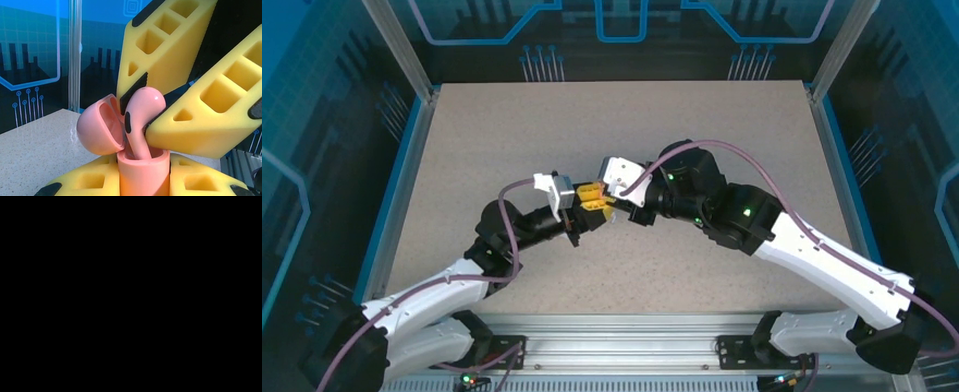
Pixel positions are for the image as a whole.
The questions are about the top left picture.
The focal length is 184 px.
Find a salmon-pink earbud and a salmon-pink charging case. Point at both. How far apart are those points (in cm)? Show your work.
Salmon-pink earbud: pixel (141, 121), depth ~ 6.8 cm
Salmon-pink charging case: pixel (143, 179), depth ~ 6.6 cm
Difference in the image plane ~ 2.1 cm
Depth difference = 6.8 - 6.6 = 0.2 cm
Straight-line distance = sqrt(difference in the image plane**2 + depth difference**2) = sqrt(2.1**2 + 0.2**2) = 2.1 cm
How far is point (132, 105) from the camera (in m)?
0.070
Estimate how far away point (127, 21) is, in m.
0.726
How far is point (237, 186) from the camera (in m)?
0.065
